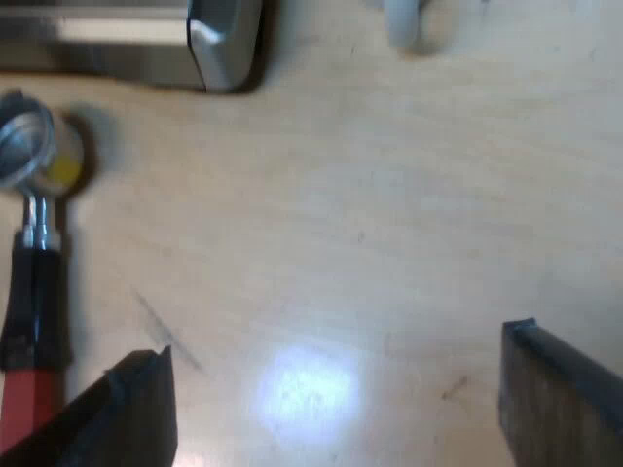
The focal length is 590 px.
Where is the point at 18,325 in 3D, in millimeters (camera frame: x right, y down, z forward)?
(-164, 44, 327)

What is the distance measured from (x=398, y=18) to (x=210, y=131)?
0.13m

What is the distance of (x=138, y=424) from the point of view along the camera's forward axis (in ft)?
0.30

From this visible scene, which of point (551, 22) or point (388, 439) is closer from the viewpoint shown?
point (388, 439)

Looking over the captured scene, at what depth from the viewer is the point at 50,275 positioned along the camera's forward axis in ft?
1.12

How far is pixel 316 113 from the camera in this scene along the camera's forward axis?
0.35m

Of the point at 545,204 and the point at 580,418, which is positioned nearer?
the point at 580,418

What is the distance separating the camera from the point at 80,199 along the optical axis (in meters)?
0.37

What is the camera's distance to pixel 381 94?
34.9 centimetres

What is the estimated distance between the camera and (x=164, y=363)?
10.4cm

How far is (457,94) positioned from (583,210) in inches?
3.72

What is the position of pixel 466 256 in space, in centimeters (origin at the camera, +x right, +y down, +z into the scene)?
(7.9, 0.6, 31.9)

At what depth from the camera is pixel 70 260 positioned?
0.36 m

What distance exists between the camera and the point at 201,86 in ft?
1.16

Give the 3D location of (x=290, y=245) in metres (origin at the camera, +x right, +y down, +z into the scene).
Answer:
(-0.017, 0.001, 0.337)

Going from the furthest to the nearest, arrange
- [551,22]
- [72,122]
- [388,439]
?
[72,122] > [551,22] > [388,439]

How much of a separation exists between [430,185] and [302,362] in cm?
12.1

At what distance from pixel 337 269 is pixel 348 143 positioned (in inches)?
2.93

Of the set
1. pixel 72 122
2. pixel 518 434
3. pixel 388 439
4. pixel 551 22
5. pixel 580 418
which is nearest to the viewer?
pixel 580 418

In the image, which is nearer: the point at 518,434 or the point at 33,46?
the point at 518,434

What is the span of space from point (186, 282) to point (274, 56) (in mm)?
148

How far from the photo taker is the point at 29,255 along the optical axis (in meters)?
0.34

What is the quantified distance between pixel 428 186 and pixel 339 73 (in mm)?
89
